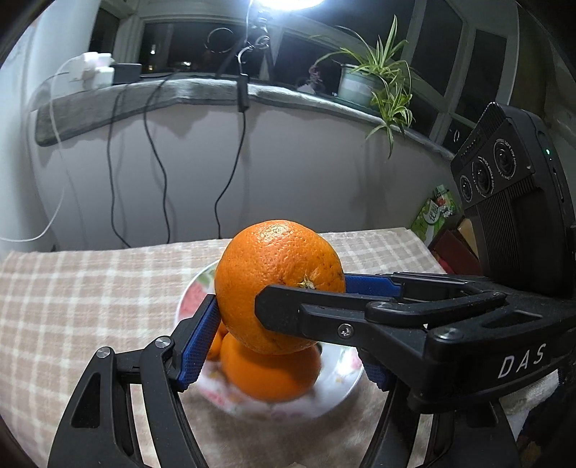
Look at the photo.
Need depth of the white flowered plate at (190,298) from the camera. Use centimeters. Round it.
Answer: 19 cm
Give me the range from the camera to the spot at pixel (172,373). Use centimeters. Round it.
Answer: 6 cm
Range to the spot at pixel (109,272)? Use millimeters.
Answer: 203 mm
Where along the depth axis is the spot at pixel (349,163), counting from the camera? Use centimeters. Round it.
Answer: 50 cm
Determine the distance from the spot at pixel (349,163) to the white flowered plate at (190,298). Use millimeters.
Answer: 467 mm
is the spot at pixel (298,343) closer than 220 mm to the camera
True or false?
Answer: true
